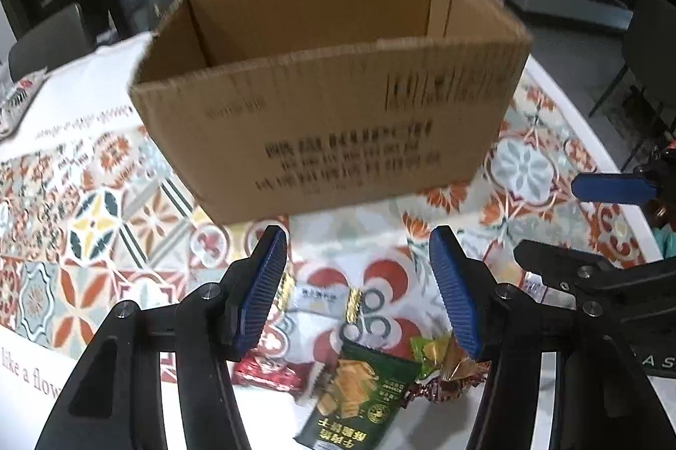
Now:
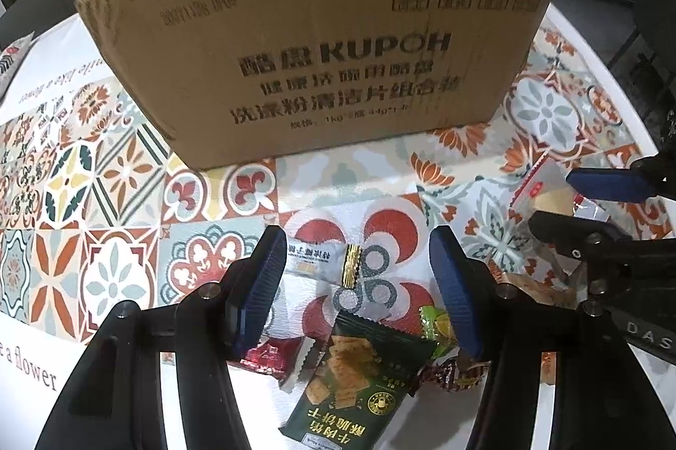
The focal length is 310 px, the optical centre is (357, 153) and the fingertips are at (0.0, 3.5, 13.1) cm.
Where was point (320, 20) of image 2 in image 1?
[330, 118]
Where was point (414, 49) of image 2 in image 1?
[402, 135]
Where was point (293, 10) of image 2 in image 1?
[309, 112]
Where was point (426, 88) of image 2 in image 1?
[413, 162]
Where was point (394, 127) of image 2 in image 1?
[388, 191]
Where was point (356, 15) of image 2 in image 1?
[357, 113]
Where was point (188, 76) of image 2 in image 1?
[224, 156]
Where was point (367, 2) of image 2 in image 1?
[366, 105]
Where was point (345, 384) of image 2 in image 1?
[349, 397]
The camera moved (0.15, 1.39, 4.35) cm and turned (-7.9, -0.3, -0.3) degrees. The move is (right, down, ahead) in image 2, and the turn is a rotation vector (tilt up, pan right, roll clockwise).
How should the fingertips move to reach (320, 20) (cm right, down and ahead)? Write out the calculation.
Same point in image 1: (330, 118)
Lens distortion: too large to triangulate
Depth ≈ 12.1 cm
Right of the camera ≈ -1.5 cm
Down from the camera ≈ -5.6 cm
From the fingertips = (right, down, depth) - fingertips = (-1.5, -5.6, 12.1) - (0.0, 3.5, 13.1) = (-1.5, -9.1, -1.0) cm
Between the fingers? no
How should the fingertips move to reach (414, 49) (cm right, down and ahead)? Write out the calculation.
Same point in image 1: (402, 135)
Lens distortion: too large to triangulate
Depth ≈ 14.6 cm
Right of the camera ≈ 2.8 cm
Down from the camera ≈ -5.2 cm
From the fingertips = (right, down, depth) - fingertips = (2.8, -5.2, 14.6) - (0.0, 3.5, 13.1) = (2.8, -8.7, 1.5) cm
Between the fingers? no
